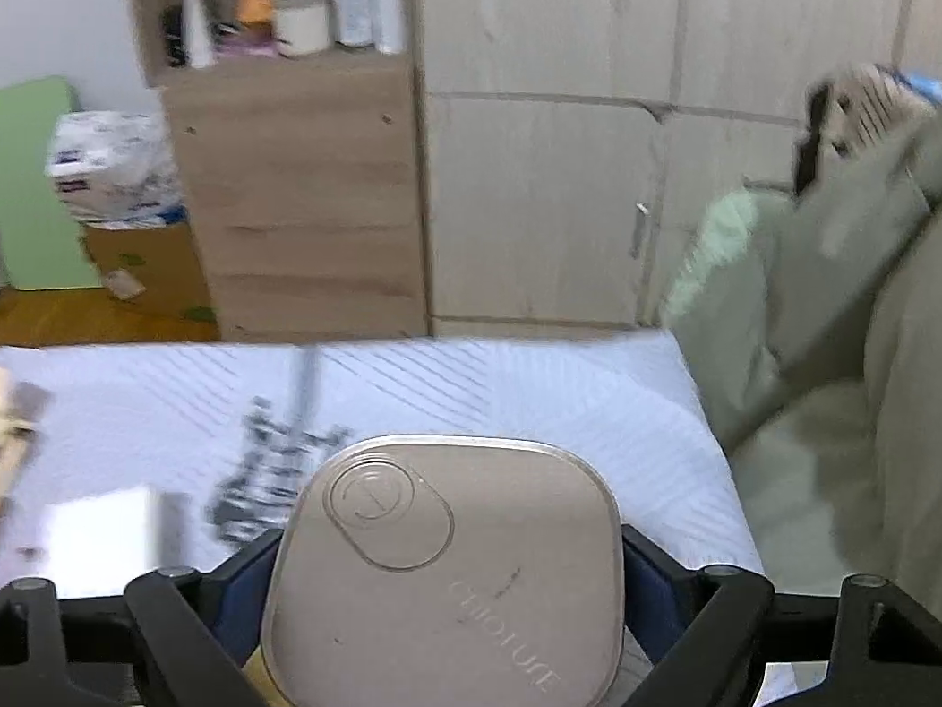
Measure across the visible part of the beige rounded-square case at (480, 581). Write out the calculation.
Actual size ≈ 6.1 cm
Edge pixels: (270, 581), (624, 581)
Size in pixels = 624 - 270 = 354 px
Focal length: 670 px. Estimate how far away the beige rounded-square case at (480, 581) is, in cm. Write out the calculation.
Distance from the camera = focal length * actual size / size in pixels = 670 * 6.1 / 354 = 11.5 cm
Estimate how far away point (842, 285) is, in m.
0.286
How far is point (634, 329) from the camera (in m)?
1.238
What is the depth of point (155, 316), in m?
1.504
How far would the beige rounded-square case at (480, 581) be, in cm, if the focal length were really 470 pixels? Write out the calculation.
Distance from the camera = focal length * actual size / size in pixels = 470 * 6.1 / 354 = 8.1 cm
